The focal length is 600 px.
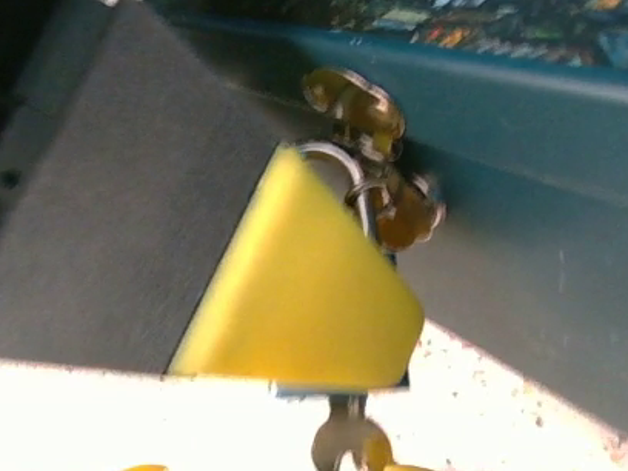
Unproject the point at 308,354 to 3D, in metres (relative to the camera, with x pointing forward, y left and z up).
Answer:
(0.087, 0.001, -0.017)

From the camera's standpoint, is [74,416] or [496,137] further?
[74,416]

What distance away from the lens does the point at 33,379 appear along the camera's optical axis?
0.285m

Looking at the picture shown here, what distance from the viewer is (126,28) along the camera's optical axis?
8.7cm

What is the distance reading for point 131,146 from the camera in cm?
8.4

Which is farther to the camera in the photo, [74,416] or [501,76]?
[74,416]

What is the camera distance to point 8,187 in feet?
0.296

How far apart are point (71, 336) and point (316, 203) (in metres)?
0.038

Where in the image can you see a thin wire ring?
[345, 180]

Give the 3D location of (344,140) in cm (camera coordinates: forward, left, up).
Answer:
(10.6, -0.5, 1.6)

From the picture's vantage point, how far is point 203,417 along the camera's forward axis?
0.232 metres

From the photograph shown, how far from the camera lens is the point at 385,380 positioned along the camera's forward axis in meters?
0.097

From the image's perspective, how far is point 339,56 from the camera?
100mm

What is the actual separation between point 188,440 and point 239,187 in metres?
0.177

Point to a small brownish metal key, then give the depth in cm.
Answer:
[350,447], 10.0 cm

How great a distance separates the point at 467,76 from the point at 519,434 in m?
0.133

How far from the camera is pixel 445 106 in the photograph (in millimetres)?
89
